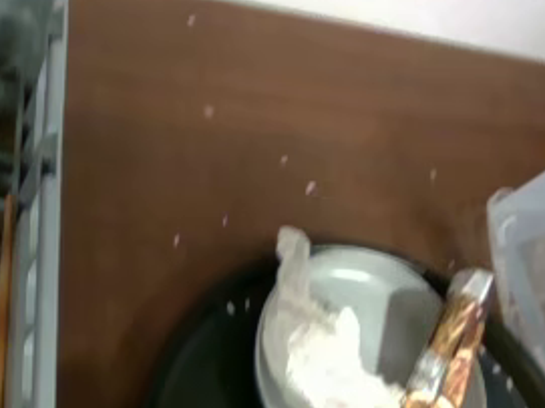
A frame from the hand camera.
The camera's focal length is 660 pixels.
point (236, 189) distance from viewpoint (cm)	52.4
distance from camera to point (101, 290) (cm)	42.8
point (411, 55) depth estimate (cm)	72.0
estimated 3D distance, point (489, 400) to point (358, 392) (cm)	15.3
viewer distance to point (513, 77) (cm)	78.6
